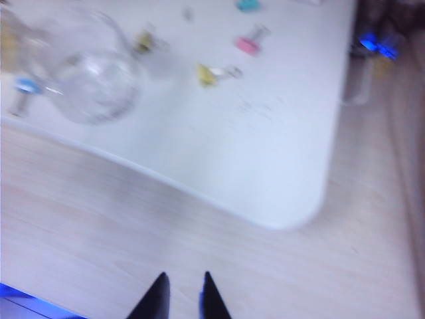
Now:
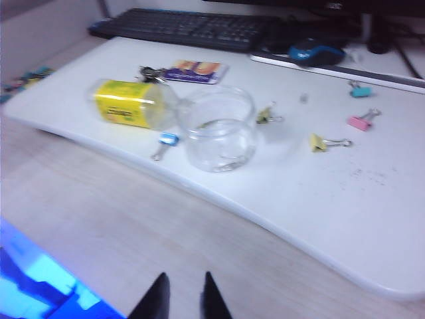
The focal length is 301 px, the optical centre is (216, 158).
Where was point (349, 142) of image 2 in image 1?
[238, 71]
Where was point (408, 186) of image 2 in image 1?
[290, 116]
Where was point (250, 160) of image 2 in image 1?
[133, 103]
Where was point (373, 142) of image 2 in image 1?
[260, 68]
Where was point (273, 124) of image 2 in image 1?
[156, 53]
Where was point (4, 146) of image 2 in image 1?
out of view
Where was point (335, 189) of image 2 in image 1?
[225, 128]
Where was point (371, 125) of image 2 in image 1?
[259, 48]
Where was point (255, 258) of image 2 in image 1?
[155, 206]
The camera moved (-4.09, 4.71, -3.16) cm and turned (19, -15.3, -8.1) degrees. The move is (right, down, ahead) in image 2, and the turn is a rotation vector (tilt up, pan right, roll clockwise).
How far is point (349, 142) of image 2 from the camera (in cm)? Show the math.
In image 1: (238, 71)
Lens distortion: small
Without the rotation = (238, 71) rotated by (-19, 15.3, 8.1) degrees = (326, 181)
Parallax in y = 181 - 142 = 39 px
Pixels from centre = 181 - 158 = 23 px
Depth = (focal length * move down - pixels from centre * move ahead) / parallax = (301 * 4.71 - 23 * (-3.16)) / 39 = (1417.71 - (-72.68)) / 39 = 1490.39 / 39 = 38.2 cm
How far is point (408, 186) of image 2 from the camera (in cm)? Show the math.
In image 1: (290, 116)
Lens distortion: small
Without the rotation = (290, 116) rotated by (-19, 15.3, 8.1) degrees = (385, 237)
Parallax in y = 237 - 186 = 51 px
Pixels from centre = 237 - 158 = 79 px
Depth = (focal length * move down - pixels from centre * move ahead) / parallax = (301 * 4.71 - 79 * (-3.16)) / 51 = (1417.71 - (-249.64)) / 51 = 1667.35 / 51 = 32.7 cm
